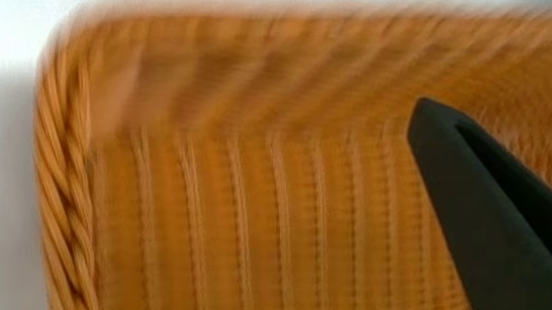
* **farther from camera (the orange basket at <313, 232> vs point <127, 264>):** orange basket at <313, 232>
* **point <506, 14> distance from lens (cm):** 28
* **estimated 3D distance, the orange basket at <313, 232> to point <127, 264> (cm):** 10
